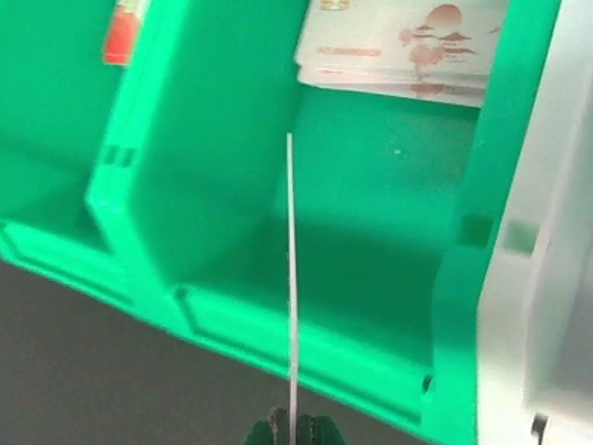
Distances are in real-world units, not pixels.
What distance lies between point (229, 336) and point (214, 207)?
48mm

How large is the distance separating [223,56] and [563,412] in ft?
0.49

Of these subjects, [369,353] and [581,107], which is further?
[369,353]

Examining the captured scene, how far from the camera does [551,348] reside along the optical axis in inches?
6.30

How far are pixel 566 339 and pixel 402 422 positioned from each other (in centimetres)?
5.7

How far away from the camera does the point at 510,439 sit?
148 mm

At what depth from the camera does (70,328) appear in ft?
0.99

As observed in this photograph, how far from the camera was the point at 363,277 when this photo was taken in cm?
22.2

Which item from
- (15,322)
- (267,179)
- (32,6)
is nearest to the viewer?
(267,179)

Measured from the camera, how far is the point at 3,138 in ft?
0.89

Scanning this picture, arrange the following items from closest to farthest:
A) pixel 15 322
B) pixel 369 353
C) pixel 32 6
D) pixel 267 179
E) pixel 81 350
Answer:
pixel 369 353, pixel 267 179, pixel 32 6, pixel 81 350, pixel 15 322

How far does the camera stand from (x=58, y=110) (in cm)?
29.1

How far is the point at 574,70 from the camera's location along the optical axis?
126 millimetres

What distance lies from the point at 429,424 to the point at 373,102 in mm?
124

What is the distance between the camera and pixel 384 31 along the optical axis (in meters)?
0.22

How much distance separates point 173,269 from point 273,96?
0.259 feet

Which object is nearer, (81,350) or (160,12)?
(160,12)

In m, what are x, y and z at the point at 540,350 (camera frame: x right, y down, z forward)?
(0.059, 0.031, 0.143)

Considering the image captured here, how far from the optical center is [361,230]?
8.89 inches

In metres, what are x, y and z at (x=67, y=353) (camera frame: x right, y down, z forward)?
(-0.118, 0.067, 0.299)

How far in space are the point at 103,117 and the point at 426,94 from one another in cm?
17.9

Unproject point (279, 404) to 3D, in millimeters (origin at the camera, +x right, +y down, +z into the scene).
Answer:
(-7, 72, 233)

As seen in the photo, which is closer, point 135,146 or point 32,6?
point 135,146
